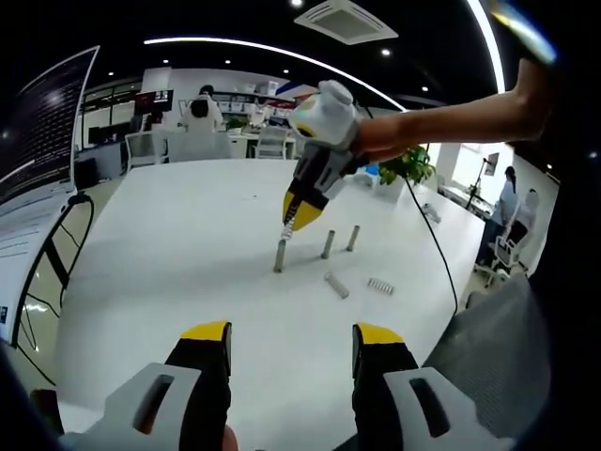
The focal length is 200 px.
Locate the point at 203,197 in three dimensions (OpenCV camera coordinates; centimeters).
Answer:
(-27.2, -10.7, 53.7)

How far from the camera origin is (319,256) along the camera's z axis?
0.388 metres

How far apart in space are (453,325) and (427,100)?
19.331ft

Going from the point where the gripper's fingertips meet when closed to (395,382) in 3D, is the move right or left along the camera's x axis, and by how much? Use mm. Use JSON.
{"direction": "right", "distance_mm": 32}

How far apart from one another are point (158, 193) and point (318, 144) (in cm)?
55.3

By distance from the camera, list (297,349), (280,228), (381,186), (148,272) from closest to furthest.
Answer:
1. (297,349)
2. (148,272)
3. (280,228)
4. (381,186)

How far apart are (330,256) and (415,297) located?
0.192 m

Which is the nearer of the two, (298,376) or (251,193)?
(298,376)

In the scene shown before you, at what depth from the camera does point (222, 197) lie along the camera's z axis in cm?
55.8

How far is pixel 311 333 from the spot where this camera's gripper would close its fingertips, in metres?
0.140

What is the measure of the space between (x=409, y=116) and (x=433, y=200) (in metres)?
1.303

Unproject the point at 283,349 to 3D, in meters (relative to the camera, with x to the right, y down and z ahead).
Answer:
(-0.015, 0.138, 0.209)

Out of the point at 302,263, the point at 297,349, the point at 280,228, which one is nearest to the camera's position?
the point at 297,349

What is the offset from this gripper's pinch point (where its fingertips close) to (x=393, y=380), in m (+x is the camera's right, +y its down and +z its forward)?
(0.032, -0.006, -0.065)

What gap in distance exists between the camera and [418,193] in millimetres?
1245

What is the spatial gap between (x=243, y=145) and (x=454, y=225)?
111.06 inches

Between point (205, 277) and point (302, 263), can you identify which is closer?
point (205, 277)

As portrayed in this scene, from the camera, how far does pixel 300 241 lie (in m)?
0.424

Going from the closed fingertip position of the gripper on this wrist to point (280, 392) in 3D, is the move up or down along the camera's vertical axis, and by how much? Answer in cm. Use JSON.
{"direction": "down", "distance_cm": 10.8}

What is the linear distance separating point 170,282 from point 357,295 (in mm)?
301

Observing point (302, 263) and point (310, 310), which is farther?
point (302, 263)

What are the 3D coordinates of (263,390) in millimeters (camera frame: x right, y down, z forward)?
(-33, 164, 159)

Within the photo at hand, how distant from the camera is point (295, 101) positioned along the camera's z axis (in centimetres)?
359.4

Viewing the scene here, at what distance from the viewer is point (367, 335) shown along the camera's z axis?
0.088 metres

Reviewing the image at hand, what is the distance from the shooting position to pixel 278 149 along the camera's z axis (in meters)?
3.022

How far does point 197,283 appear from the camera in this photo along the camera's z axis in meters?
0.271

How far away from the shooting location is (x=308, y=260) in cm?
37.0
